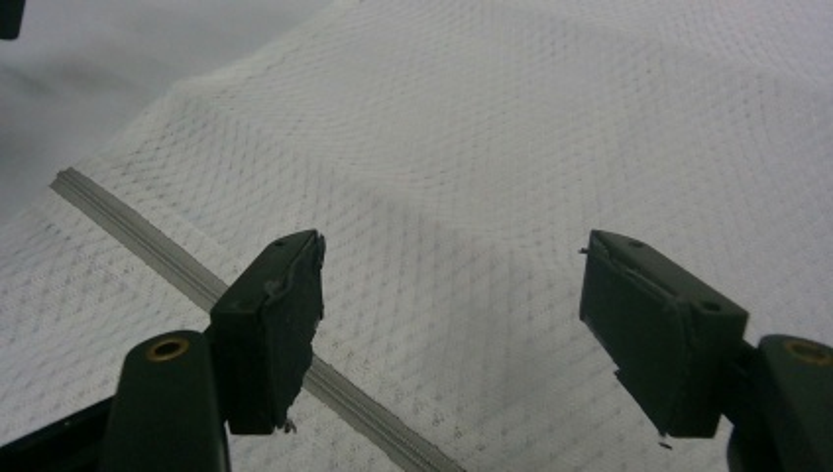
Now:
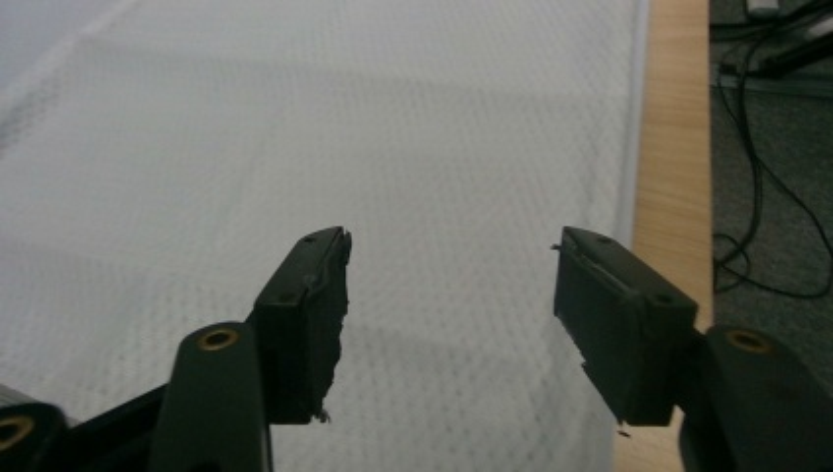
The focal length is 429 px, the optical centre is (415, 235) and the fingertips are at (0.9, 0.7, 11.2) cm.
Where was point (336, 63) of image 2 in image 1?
[707, 52]
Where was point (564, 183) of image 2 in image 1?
out of view
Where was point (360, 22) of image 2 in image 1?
[730, 9]
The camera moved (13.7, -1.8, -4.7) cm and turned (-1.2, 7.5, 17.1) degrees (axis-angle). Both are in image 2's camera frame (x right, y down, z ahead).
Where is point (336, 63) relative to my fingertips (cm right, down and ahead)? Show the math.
In image 1: (707, 52)
Lens distortion: small
Corrected for the turn = (707, 52) rotated by (1.2, -7.5, -17.1) degrees = (572, -12)
Parallax in x = 572 - 336 = 236 px
Pixels from centre = 572 - 415 = 157 px
Depth = (focal length * move right - pixels from centre * move ahead) / parallax = (429 * 13.7 - 157 * (-4.7)) / 236 = (5877.3 - (-737.9)) / 236 = 6615.2 / 236 = 28.0 cm
Right of the camera = (x - centre x) * depth / focal length = (336 - 415) * 28.0 / 429 = -5.2 cm
Down from the camera = (y - centre y) * depth / focal length = (63 - 235) * 28.0 / 429 = -11.2 cm
From the fingertips = (right, down, depth) - fingertips = (-5.2, -11.2, 28.0) - (0.9, 0.7, 11.2) = (-6.1, -11.9, 16.8) cm
Would closing now pinch that exact spot? no
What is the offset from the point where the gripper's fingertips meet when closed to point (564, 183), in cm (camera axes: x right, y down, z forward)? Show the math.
In image 1: out of view, so can't triangulate
Depth: about 21.3 cm
Right of the camera = (x - centre x) * depth / focal length = (564 - 415) * 21.3 / 429 = 7.4 cm
Down from the camera = (y - centre y) * depth / focal length = (183 - 235) * 21.3 / 429 = -2.6 cm
From the fingertips = (right, down, depth) - fingertips = (7.4, -2.6, 21.3) - (0.9, 0.7, 11.2) = (6.5, -3.3, 10.1) cm
Would closing now pinch that exact spot? no
